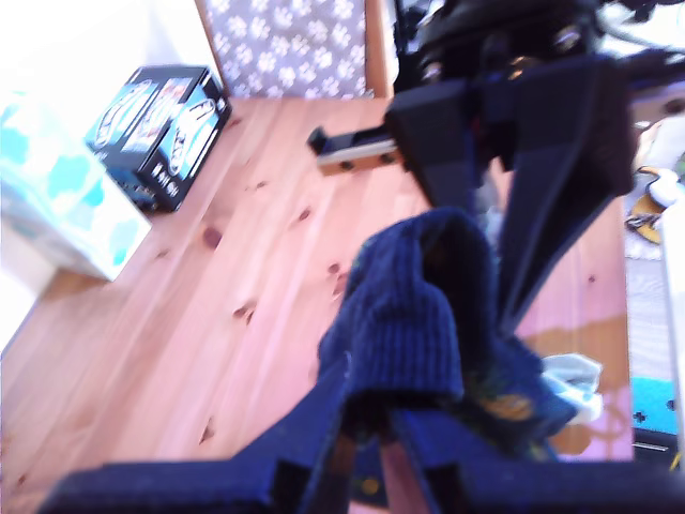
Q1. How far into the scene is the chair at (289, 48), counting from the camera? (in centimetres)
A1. 82.1 centimetres

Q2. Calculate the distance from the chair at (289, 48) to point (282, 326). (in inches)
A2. 19.7 inches

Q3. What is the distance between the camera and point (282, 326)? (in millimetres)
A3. 578 millimetres

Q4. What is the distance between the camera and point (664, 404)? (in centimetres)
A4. 109.4 centimetres

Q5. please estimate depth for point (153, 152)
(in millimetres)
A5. 672 millimetres

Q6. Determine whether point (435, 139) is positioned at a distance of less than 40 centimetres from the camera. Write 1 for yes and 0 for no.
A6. 1

